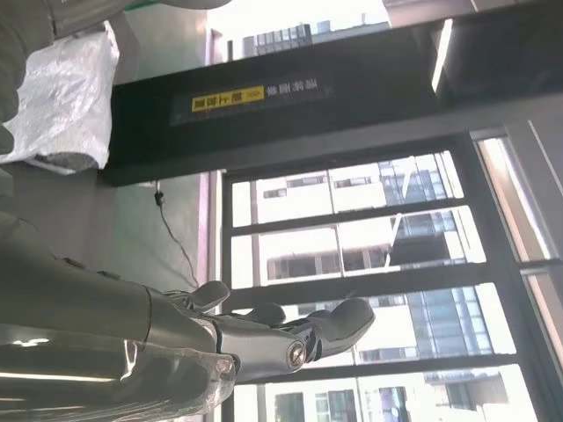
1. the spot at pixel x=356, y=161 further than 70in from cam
yes
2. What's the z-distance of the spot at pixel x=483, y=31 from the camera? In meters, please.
0.421m
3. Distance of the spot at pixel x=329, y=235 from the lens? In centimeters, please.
348.2cm
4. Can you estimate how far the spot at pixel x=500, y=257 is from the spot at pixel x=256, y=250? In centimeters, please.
201.8cm
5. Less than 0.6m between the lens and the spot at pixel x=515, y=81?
yes
